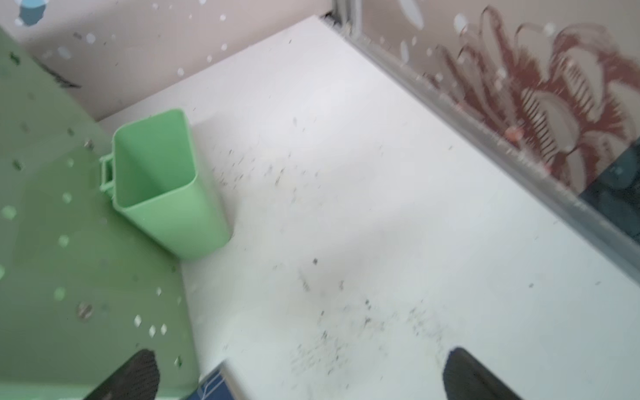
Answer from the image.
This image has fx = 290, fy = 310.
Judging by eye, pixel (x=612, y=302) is 23.5 centimetres from the camera.
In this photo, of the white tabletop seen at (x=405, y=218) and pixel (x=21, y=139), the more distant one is the white tabletop seen at (x=405, y=218).
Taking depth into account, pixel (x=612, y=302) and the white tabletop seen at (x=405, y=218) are 15.7 centimetres apart.
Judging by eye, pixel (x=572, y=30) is 25.1 centimetres from the camera.
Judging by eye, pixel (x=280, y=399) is 22.2 centimetres from the camera.
